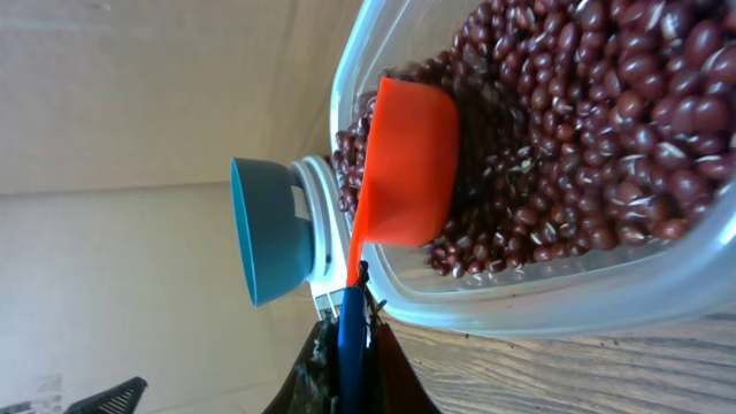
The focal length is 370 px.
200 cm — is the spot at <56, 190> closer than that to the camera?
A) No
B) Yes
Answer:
B)
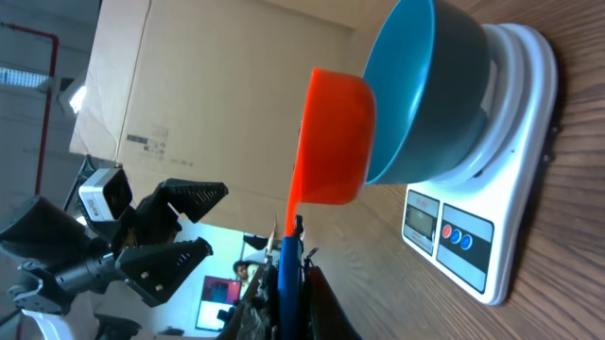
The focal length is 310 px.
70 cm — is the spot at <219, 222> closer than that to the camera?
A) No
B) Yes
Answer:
A)
